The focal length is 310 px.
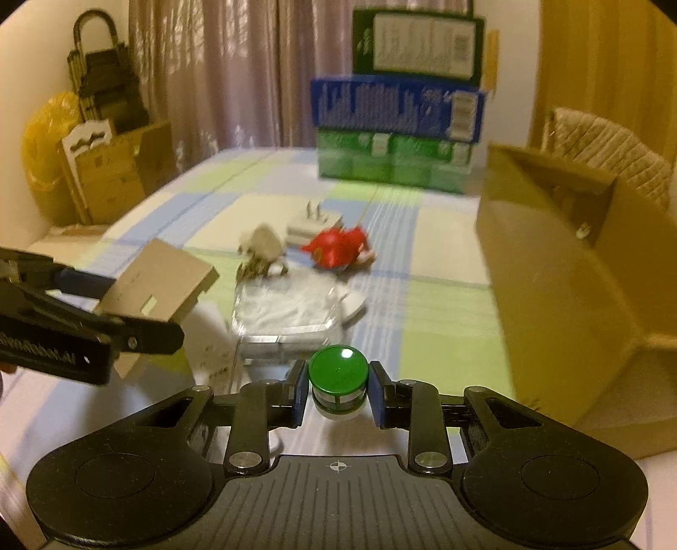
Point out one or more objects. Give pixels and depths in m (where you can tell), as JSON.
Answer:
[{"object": "small green-capped bottle", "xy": [337, 376], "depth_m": 0.127}, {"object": "panel", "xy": [159, 281], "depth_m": 0.179}, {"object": "clear plastic bag", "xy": [287, 308]}]

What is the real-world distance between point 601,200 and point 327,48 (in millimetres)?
1352

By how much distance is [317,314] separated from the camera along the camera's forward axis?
9.43 inches

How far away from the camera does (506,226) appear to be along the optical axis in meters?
0.265

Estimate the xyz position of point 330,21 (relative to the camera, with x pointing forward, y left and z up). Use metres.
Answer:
(1.051, 0.030, 1.238)

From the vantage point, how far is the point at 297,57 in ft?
3.807

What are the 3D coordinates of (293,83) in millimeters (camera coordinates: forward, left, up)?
(1230, 201, 975)

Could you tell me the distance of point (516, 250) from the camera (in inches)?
9.38

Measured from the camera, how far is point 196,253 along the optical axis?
0.371 metres

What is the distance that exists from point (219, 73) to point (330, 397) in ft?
5.794

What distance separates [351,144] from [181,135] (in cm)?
156.7

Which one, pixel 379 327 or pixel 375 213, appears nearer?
pixel 379 327

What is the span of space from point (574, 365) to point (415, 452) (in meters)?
0.127

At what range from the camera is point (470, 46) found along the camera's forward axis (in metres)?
0.330

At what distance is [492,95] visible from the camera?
0.805 m

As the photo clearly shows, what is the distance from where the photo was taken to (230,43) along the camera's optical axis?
3.828 ft

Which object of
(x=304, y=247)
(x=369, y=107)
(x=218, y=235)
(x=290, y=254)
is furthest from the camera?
(x=369, y=107)

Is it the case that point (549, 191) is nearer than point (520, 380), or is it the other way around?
point (520, 380)
